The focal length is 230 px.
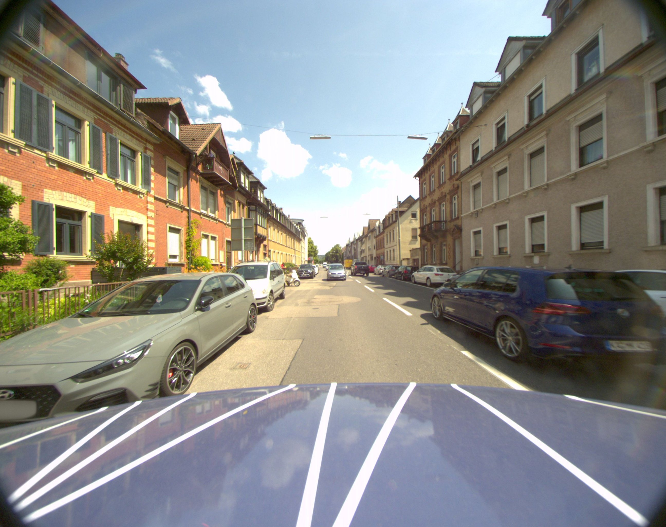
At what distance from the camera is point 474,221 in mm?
16731

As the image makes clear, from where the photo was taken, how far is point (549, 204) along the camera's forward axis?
1087 cm

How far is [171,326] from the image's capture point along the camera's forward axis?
296 centimetres

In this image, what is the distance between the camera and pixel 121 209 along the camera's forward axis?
979cm

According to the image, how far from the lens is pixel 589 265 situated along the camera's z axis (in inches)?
363

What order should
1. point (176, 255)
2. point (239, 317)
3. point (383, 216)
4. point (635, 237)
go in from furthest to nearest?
point (383, 216) > point (176, 255) > point (635, 237) > point (239, 317)

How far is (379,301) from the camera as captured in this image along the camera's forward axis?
970cm

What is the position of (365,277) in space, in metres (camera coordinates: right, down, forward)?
(3.63, 1.26, 27.15)

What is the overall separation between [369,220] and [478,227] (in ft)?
155

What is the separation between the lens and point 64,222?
938cm

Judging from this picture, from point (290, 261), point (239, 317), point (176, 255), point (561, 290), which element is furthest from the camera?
point (290, 261)

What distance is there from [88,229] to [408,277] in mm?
19920

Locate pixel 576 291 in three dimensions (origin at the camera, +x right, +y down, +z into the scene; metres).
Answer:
(2.87, 0.29, 2.76)

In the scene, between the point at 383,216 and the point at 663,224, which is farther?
the point at 383,216

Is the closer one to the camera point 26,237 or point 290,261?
point 26,237

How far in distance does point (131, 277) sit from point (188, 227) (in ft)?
21.1

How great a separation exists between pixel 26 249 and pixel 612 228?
17603 millimetres

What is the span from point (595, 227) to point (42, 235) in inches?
759

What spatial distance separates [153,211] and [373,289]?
40.5 ft

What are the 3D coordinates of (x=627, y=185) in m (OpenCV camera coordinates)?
(10.03, -2.74, 8.00)

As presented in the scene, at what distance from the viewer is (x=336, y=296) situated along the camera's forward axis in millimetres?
11897

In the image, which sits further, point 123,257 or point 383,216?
point 383,216

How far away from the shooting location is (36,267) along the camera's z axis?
20.2ft
